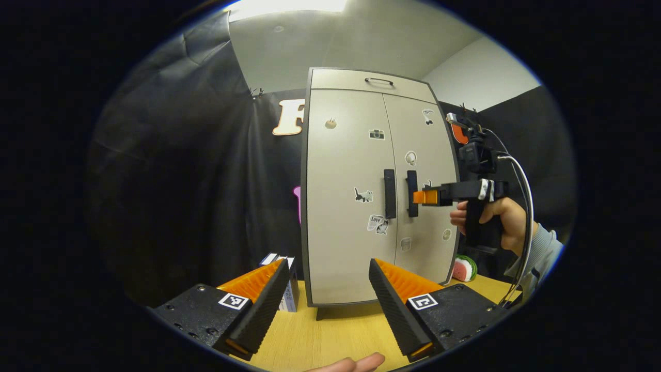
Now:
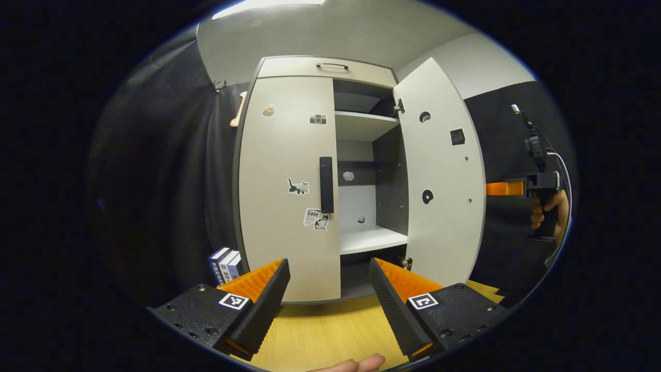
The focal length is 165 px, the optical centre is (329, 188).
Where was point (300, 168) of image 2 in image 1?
[364, 179]
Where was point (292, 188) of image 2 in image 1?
[358, 196]
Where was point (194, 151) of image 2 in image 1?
[237, 157]
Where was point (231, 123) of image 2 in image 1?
[274, 131]
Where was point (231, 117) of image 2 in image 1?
[273, 125]
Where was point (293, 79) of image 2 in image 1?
[346, 93]
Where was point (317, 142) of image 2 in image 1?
[378, 156]
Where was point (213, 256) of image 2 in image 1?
[263, 261]
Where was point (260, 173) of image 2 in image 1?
[328, 182]
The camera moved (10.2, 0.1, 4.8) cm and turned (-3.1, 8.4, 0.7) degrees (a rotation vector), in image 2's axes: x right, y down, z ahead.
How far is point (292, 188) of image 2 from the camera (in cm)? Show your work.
Match in image 1: (358, 196)
Lens distortion: small
Corrected for the turn = (358, 196) rotated by (3.1, -8.4, -0.7) degrees = (334, 187)
Disparity in x = 334 - 292 = 42 px
Pixels from centre = 334 - 329 = 5 px
Depth = (focal length × move right - pixels from centre × move ahead) / disparity = (165 × 10.2 - 5 × 4.8) / 42 = (1683 - 24) / 42 = 1659 / 42 = 39.5 cm
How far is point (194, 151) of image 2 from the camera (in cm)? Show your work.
Match in image 1: (237, 157)
Lens distortion: too large to triangulate
Depth ≈ 61.7 cm
